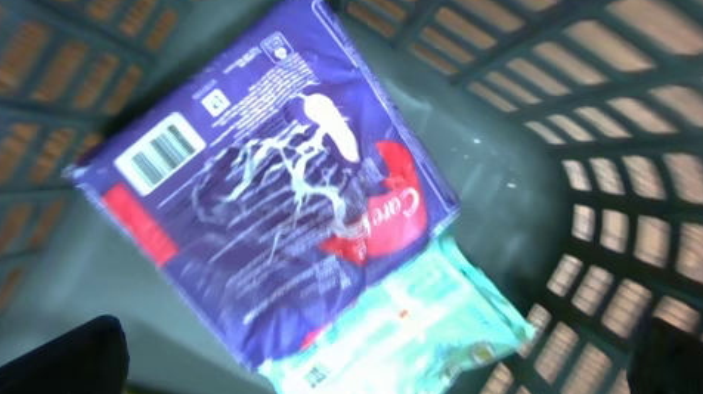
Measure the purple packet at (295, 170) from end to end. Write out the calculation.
Real size: about 11.8 cm
Edges: (165, 274), (387, 99)
Size in pixels = sqrt((387 - 165)^2 + (274 - 99)^2) = 283 px
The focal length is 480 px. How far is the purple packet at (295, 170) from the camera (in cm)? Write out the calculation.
Distance = focal length * real size / size in pixels = 480 * 11.8 / 283 = 20.0 cm
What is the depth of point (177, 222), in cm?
19.5
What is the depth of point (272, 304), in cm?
20.1
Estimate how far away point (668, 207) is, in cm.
18.9
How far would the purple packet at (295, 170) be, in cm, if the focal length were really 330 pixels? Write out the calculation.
Distance = focal length * real size / size in pixels = 330 * 11.8 / 283 = 13.8 cm
